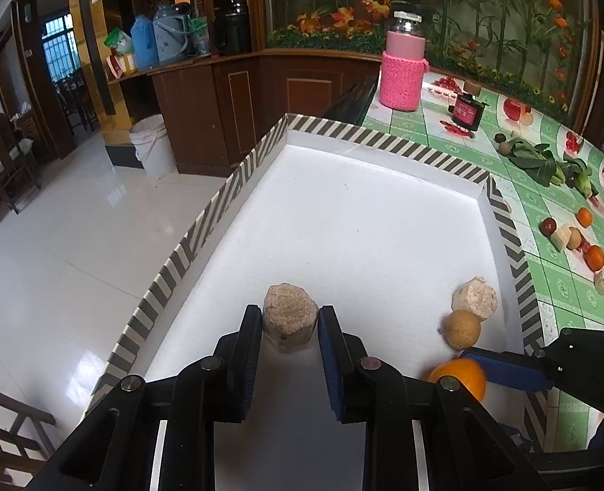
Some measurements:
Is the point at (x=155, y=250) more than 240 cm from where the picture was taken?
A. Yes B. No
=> B.
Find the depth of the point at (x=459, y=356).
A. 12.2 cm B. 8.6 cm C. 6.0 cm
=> A.
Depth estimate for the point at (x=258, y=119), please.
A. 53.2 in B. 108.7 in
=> A.
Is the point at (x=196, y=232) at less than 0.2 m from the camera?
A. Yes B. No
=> A.
